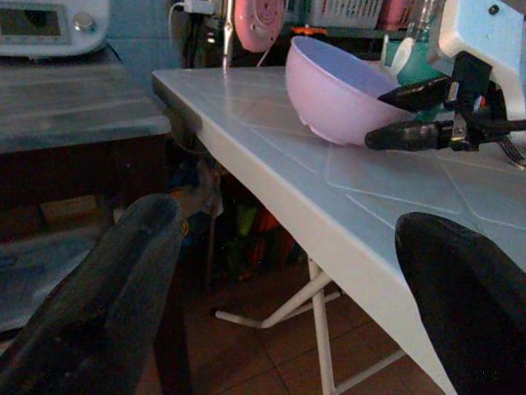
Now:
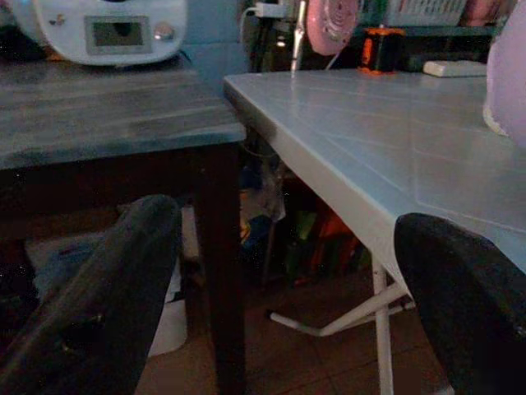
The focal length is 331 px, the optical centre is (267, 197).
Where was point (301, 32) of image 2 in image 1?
[230, 29]
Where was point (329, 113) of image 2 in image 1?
[255, 106]
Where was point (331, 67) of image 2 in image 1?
[261, 65]
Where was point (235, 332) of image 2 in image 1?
[174, 331]
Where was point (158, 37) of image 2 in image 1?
[77, 28]
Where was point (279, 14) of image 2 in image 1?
[208, 10]
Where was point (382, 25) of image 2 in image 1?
[307, 25]
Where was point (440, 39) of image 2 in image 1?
[361, 41]
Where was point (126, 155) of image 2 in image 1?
[40, 150]
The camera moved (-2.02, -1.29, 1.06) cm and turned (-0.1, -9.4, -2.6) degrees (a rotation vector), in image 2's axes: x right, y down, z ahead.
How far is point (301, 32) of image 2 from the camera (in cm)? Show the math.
Match in image 1: (230, 29)
Lens distortion: small
With the camera's turn undone = (230, 29) rotated by (0.1, 9.4, 2.6) degrees = (292, 28)
Shift in x = 292 - 301 = -9 px, too small to triangulate
Estimated depth ≈ 67.5 cm
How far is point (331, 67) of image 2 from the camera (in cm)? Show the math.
Match in image 1: (261, 65)
Lens distortion: small
With the camera's turn undone = (261, 65) rotated by (0.1, 9.4, 2.6) degrees = (322, 64)
Shift in x = 322 - 331 = -9 px, too small to triangulate
Estimated depth ≈ 75.6 cm
